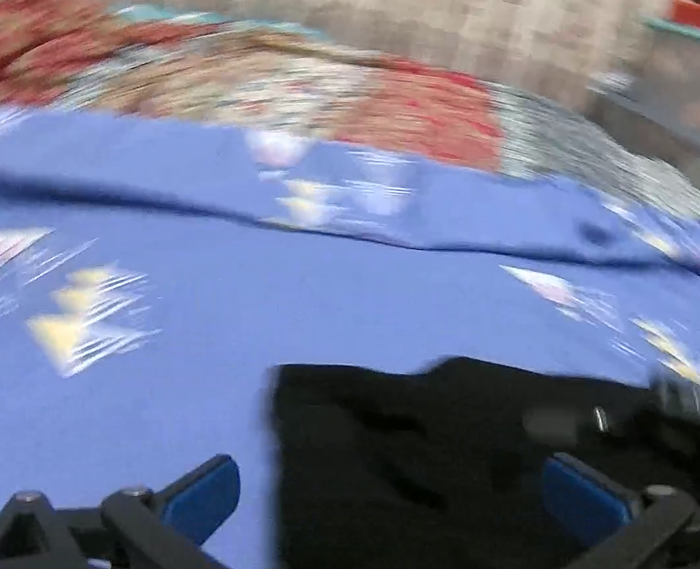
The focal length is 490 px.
When you look at this photo, can you tell me which of the two, the surface at (372, 307) or the surface at (381, 72), is positioned farther away from the camera that took it? Use a full sentence. Answer: Between the surface at (372, 307) and the surface at (381, 72), the one lying at greater depth is the surface at (381, 72).
Give me the range from the camera to the surface at (533, 183). Use a full sentence. Answer: The estimated depth of the surface at (533, 183) from the camera is 67.8 cm.
Estimate how far from the lens the surface at (382, 348) is. Use a full sentence. Answer: Seen from the camera, the surface at (382, 348) lies at a depth of 39.8 cm.
